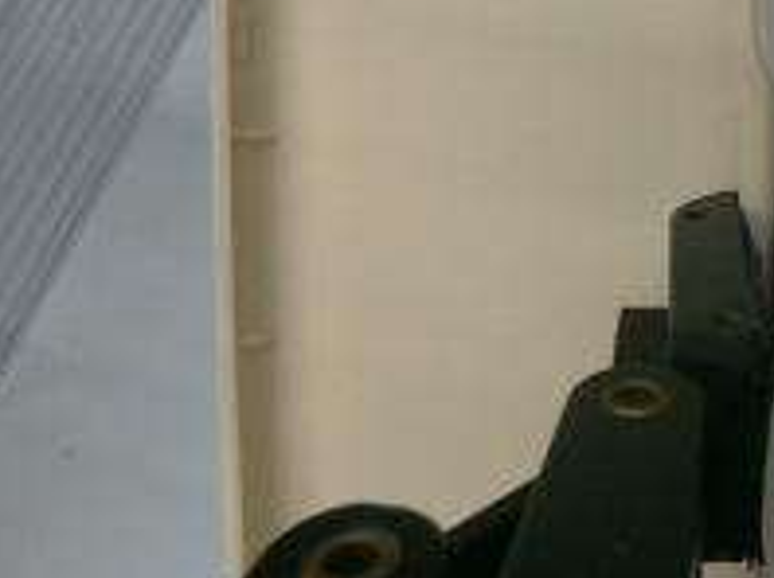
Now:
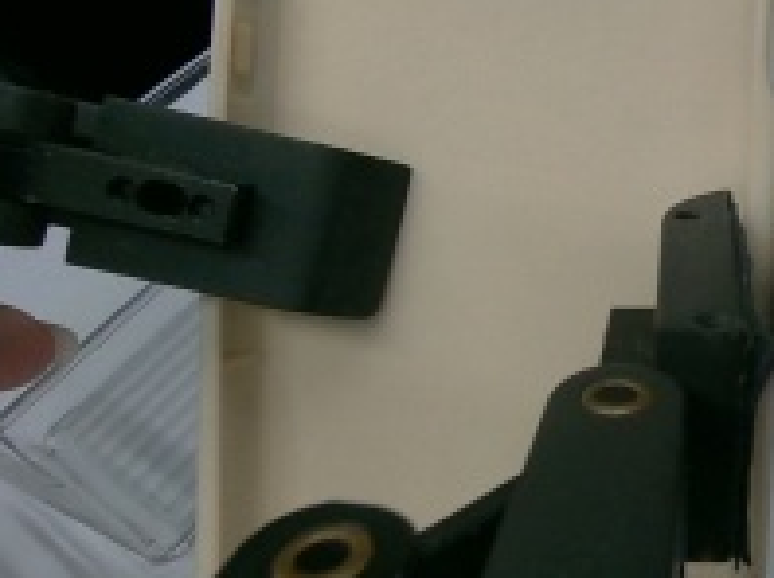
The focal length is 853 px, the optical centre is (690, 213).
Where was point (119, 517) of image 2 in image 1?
out of view
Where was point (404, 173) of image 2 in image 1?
moved
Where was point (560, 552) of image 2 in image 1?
on the gripper
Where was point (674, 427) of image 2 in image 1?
on the gripper
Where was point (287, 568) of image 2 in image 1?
on the gripper
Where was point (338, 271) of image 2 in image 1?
moved
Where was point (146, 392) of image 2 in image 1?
out of view
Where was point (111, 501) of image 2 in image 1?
out of view
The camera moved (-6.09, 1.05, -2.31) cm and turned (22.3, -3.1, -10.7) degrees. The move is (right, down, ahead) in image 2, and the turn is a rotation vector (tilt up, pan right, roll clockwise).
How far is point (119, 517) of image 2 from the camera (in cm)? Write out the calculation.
In image 1: out of view, so can't triangulate
Depth by eye: about 26.1 cm
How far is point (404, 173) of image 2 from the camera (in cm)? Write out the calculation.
In image 1: it moved, so can't triangulate
Depth by eye: about 10.5 cm
